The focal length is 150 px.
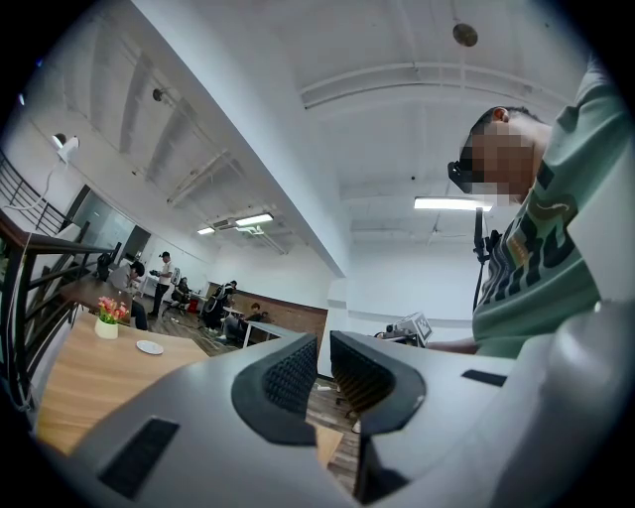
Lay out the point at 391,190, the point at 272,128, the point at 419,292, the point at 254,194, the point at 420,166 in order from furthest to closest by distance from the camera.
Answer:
the point at 254,194
the point at 419,292
the point at 391,190
the point at 420,166
the point at 272,128

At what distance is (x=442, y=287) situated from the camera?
8.127 feet

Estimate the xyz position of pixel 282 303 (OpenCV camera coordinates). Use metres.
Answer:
(-1.027, 1.276, 3.869)

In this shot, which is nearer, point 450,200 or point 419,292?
point 450,200

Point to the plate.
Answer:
[151, 347]

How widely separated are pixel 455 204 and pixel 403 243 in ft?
5.342

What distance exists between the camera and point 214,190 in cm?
331.2

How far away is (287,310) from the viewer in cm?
373.1

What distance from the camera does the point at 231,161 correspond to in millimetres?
2360

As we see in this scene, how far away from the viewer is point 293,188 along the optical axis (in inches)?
55.55

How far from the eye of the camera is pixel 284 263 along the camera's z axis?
4314 millimetres

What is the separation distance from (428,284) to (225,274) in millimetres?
6360

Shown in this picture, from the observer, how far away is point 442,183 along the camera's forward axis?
1.960 m

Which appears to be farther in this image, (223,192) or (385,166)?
(223,192)

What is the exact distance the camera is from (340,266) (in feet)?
9.236

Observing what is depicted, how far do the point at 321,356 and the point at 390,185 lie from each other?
3545 millimetres

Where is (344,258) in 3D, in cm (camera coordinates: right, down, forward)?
(50.3, 5.2, 304.8)

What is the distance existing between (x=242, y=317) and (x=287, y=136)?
408.6 cm
